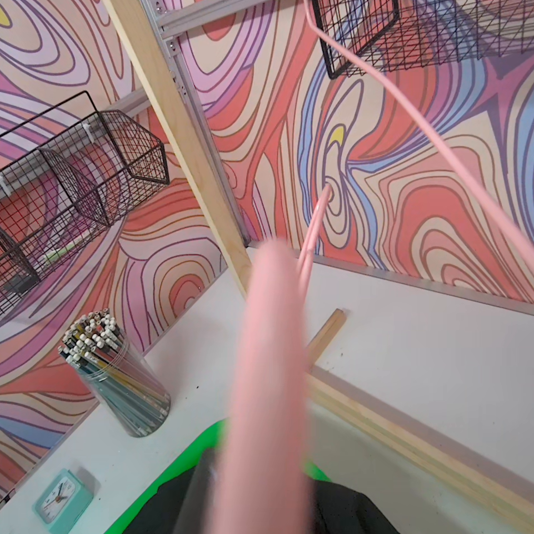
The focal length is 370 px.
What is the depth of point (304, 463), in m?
0.086
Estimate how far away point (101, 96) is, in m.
0.646
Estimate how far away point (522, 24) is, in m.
0.379
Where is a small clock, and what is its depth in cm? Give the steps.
Location: (64, 500)
Edge pixels: (45, 490), (79, 517)
Size in pixels = √((79 − 45)² + (517 − 490)²) = 43 px
True size ≈ 6.3 cm
Depth = focal length × true size ÷ size in pixels = 370 × 6.3 ÷ 43 = 54.2 cm
